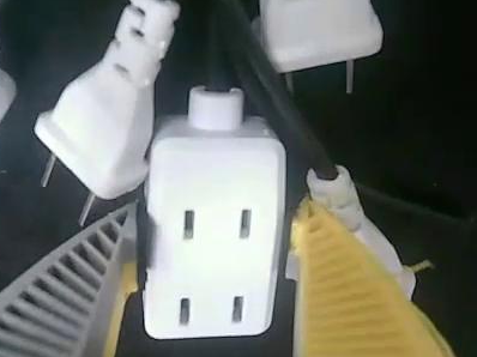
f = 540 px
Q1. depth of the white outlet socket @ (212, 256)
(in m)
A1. The camera is 0.123 metres from the white outlet socket @ (212, 256).

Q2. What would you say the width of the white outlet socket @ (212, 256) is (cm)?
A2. roughly 3.1 centimetres

